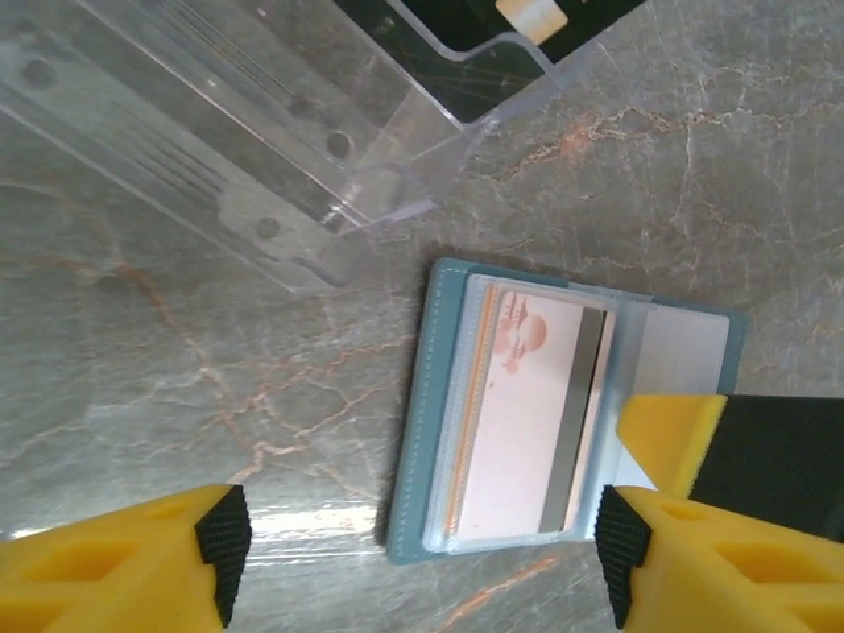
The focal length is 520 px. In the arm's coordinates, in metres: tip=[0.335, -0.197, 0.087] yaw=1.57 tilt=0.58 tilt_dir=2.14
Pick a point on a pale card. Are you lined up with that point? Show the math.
Pale card: at (528, 422)
Where the gripper would land: (307, 400)
Error right in the picture ~ 0.074 m
Error up in the picture ~ -0.016 m
Picture right, in the arm's axes = (cos(yaw), sin(yaw)) = (cos(1.57), sin(1.57)) = (0.001, 1.000)
Picture up, in the arm's axes = (-sin(yaw), cos(yaw)) = (-1.000, 0.001)
Move = error right * picture right + error up * picture up = 0.074 * (0.001, 1.000) + (-0.016) * (-1.000, 0.001) = (0.016, 0.074) m
Goal = tip + move = (0.335, -0.197) + (0.016, 0.074) = (0.351, -0.123) m
Length of the move = sqrt(0.016**2 + 0.074**2) = 0.076 m
Lined up (within 0.02 m)? 0.076 >= 0.02, so no
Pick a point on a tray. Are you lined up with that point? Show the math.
Tray: at (330, 145)
Where the gripper would land: (307, 400)
Error right in the picture ~ 0.010 m
Error up in the picture ~ 0.076 m
Picture right, in the arm's axes = (cos(yaw), sin(yaw)) = (cos(1.57), sin(1.57)) = (0.001, 1.000)
Picture up, in the arm's axes = (-sin(yaw), cos(yaw)) = (-1.000, 0.001)
Move = error right * picture right + error up * picture up = 0.010 * (0.001, 1.000) + 0.076 * (-1.000, 0.001) = (-0.076, 0.010) m
Goal = tip + move = (0.335, -0.197) + (-0.076, 0.010) = (0.259, -0.187) m
Length of the move = sqrt((-0.076)**2 + 0.010**2) = 0.077 m
Lined up (within 0.02 m)? 0.077 >= 0.02, so no
